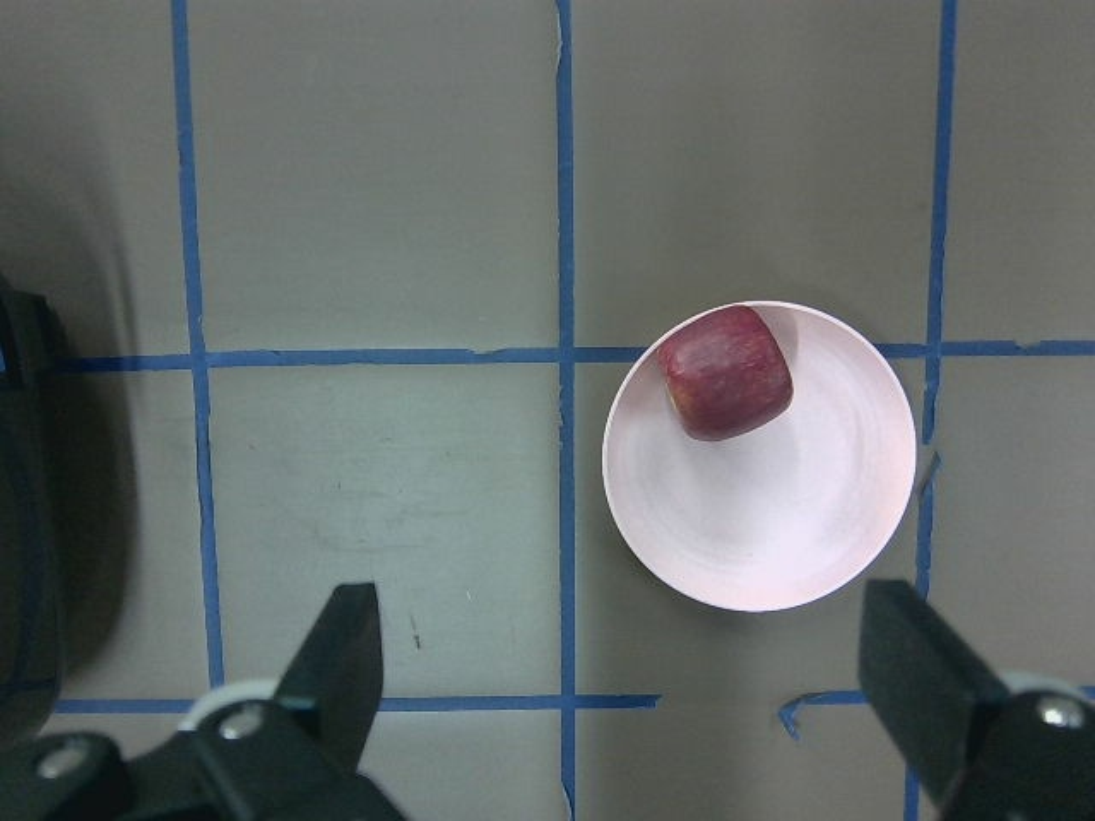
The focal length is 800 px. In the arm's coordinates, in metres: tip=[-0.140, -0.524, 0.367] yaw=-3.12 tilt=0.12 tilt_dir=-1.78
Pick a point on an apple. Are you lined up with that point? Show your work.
Apple: pixel (728, 370)
Where the gripper would land: (577, 418)
Gap right in the image ≈ 0.083 m
Gap up in the image ≈ 0.032 m
Image right, in the arm's axes = (cos(yaw), sin(yaw)) = (cos(-3.12), sin(-3.12)) = (-1.000, -0.022)
Image up, in the arm's axes = (-sin(yaw), cos(yaw)) = (0.022, -1.000)
Move = gap right * image right + gap up * image up = 0.083 * (-1.000, -0.022) + 0.032 * (0.022, -1.000) = (-0.082, -0.034) m
Target = tip + move = (-0.140, -0.524) + (-0.082, -0.034) = (-0.222, -0.558) m
Distance to move = sqrt((-0.082)^2 + (-0.034)^2) = 0.089 m
Lined up (within 0.02 m)? 0.089 >= 0.02, so no
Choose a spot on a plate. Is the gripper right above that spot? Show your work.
Plate: pixel (770, 531)
Where the gripper would land: (577, 418)
Gap right in the image ≈ 0.126 m
Gap up in the image ≈ -0.078 m
Image right, in the arm's axes = (cos(yaw), sin(yaw)) = (cos(-3.12), sin(-3.12)) = (-1.000, -0.022)
Image up, in the arm's axes = (-sin(yaw), cos(yaw)) = (0.022, -1.000)
Move = gap right * image right + gap up * image up = 0.126 * (-1.000, -0.022) + (-0.078) * (0.022, -1.000) = (-0.128, 0.075) m
Target = tip + move = (-0.140, -0.524) + (-0.128, 0.075) = (-0.268, -0.449) m
Distance to move = sqrt((-0.128)^2 + 0.075^2) = 0.148 m
Lined up (within 0.02 m)? 0.148 >= 0.02, so no
